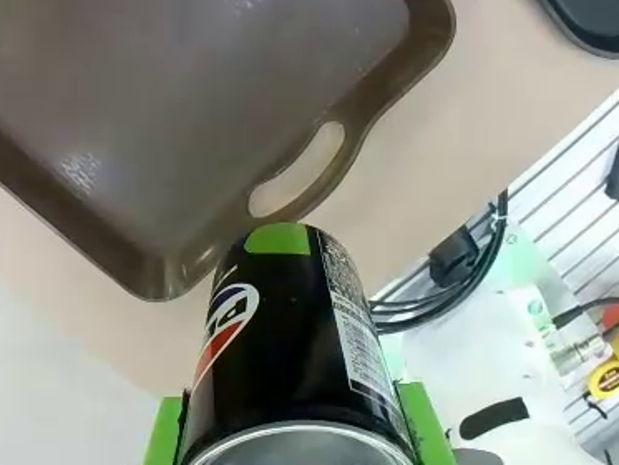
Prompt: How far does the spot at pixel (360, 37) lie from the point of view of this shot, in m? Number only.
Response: 0.359

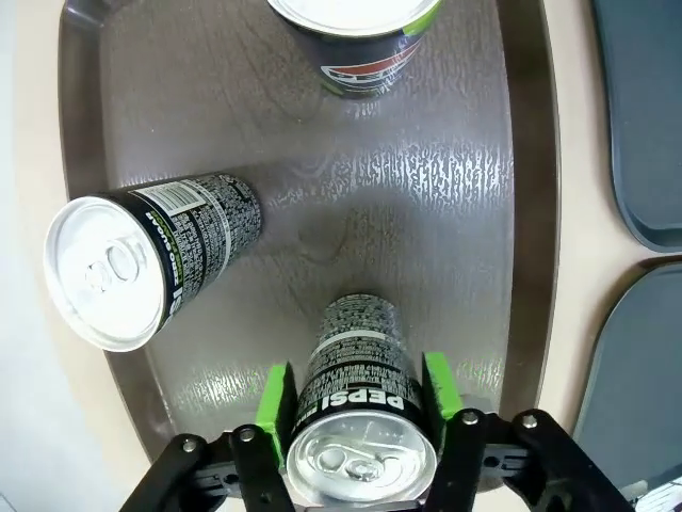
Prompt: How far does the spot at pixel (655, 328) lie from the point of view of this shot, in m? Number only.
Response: 0.221

